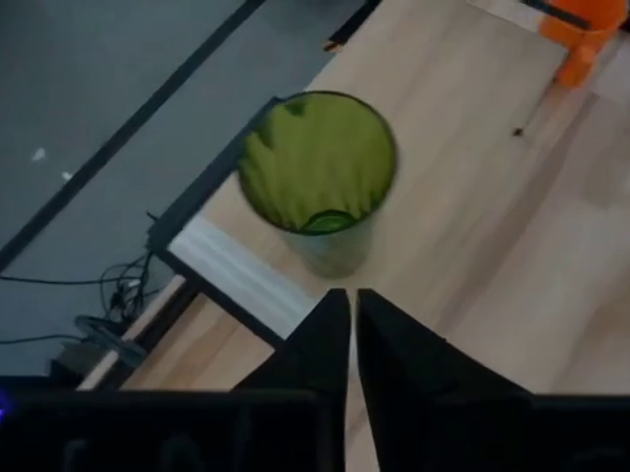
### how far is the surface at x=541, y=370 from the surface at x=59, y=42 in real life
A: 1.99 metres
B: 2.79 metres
A

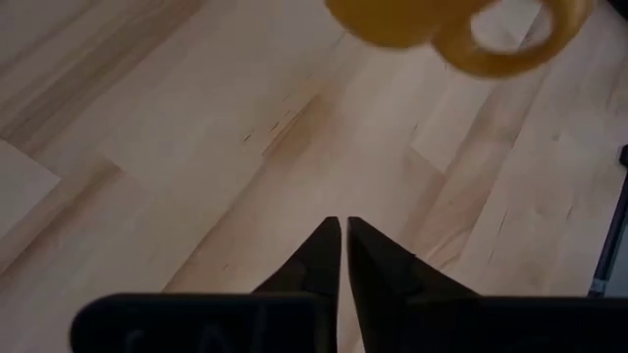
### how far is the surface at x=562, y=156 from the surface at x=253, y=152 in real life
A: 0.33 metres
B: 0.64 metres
A

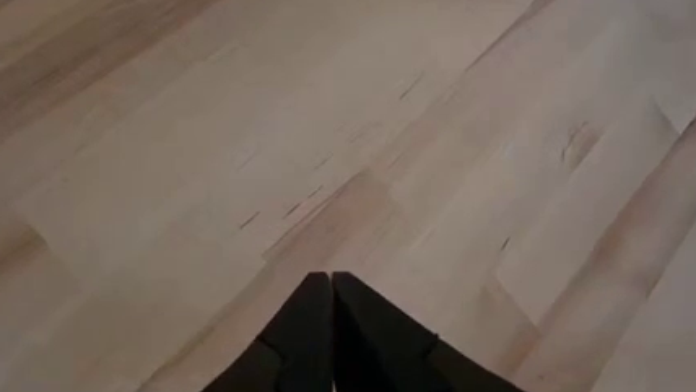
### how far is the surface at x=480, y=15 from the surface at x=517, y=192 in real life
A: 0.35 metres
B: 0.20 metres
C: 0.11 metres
C

